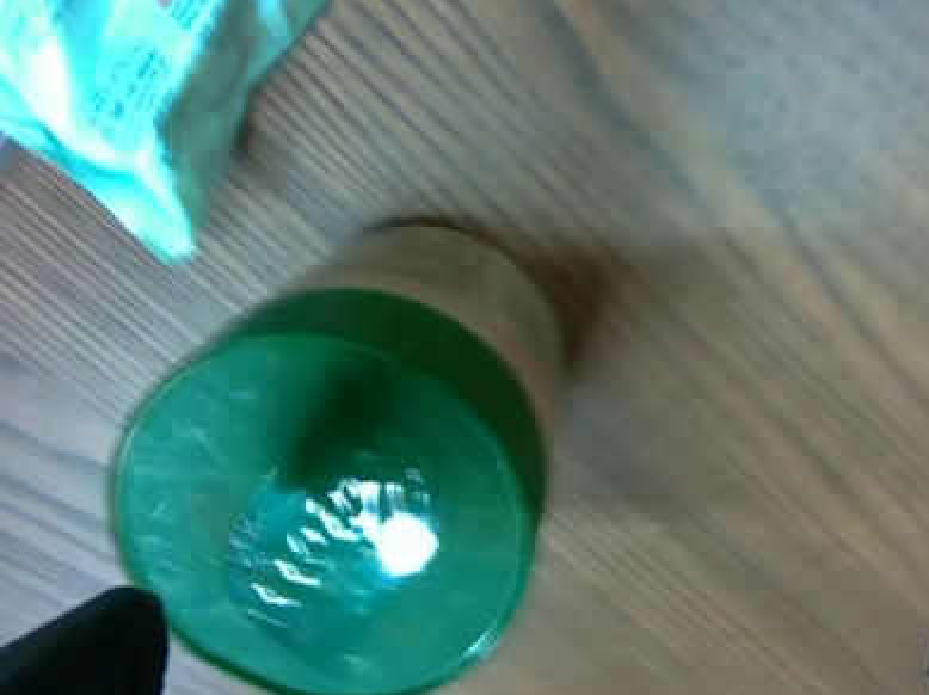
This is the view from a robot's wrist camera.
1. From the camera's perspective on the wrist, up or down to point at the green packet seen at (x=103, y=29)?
up
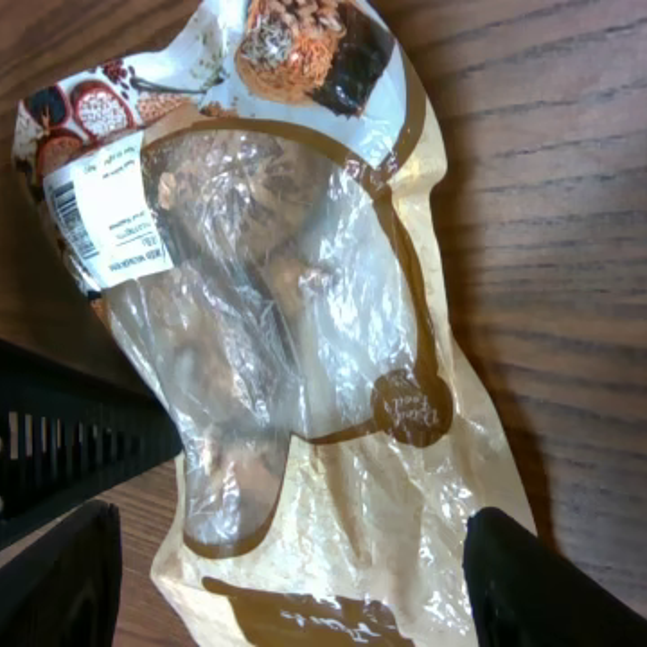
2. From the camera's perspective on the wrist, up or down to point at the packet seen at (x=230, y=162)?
up
